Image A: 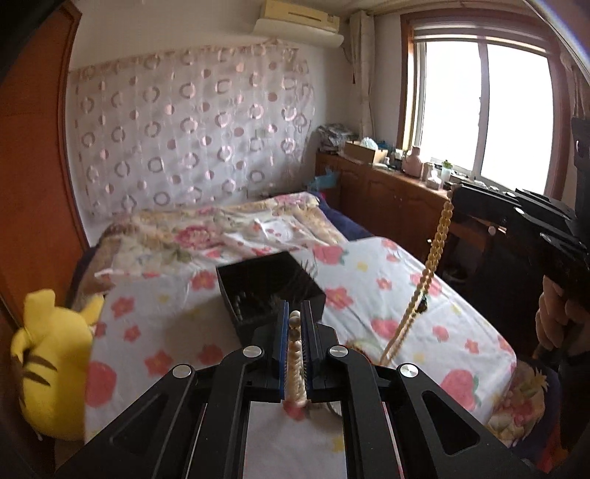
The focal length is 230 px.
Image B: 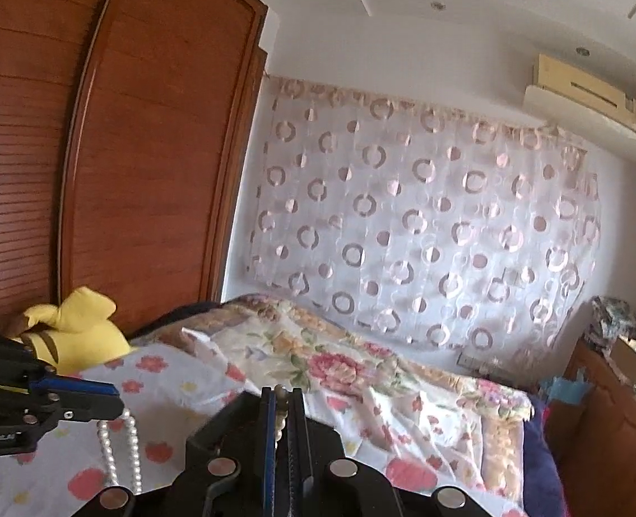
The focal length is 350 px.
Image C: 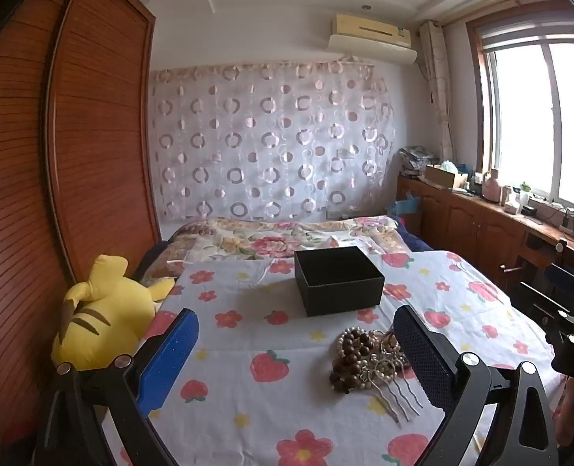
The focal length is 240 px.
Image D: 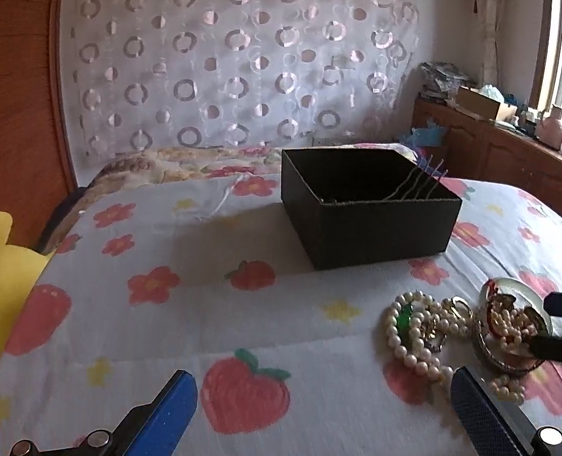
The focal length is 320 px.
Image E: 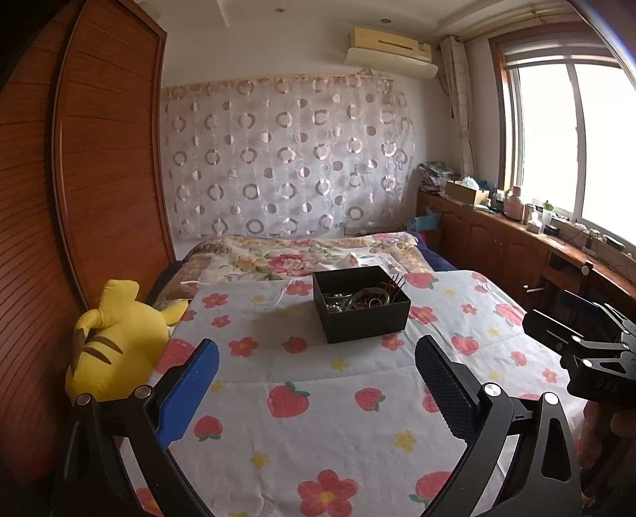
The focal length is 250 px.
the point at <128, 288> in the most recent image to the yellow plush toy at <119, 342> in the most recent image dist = 14 cm
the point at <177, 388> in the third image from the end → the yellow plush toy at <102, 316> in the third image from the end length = 41 cm
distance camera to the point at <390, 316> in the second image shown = 213 cm
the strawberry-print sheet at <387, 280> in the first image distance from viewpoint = 42 cm
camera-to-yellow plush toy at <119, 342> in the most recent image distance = 44 cm
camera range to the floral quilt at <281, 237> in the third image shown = 138 cm
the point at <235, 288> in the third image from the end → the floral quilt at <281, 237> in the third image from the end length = 94 cm
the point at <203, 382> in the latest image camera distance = 9 cm
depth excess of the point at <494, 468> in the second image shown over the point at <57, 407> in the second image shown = 63 cm
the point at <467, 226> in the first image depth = 105 cm
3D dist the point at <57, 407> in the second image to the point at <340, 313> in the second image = 216 cm
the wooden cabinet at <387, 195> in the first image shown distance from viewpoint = 156 cm
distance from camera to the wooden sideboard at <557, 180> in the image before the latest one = 101 cm
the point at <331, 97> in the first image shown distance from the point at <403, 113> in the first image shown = 79 cm
